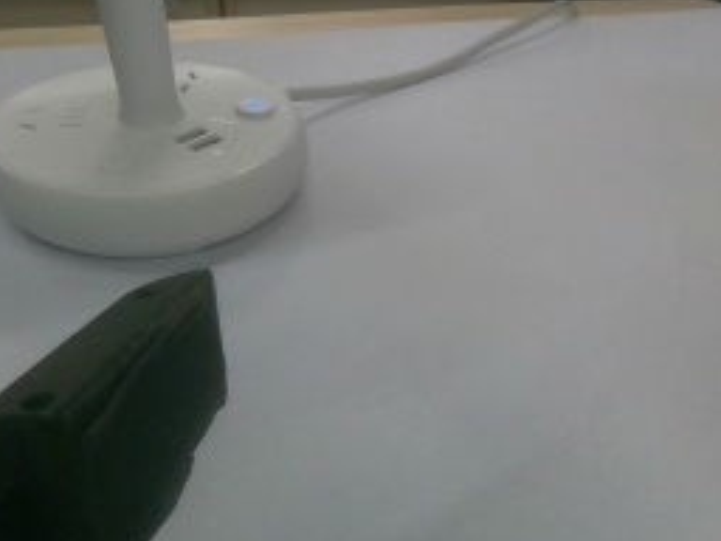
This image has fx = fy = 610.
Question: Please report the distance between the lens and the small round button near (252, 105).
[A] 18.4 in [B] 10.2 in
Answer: B

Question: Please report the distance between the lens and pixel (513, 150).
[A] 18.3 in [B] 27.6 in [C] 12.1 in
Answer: C

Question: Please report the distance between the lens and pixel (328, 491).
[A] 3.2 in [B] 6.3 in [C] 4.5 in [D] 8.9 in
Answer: B

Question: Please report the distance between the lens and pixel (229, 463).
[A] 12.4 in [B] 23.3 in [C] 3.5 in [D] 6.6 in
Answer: D

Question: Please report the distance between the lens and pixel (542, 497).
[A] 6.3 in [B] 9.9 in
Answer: A

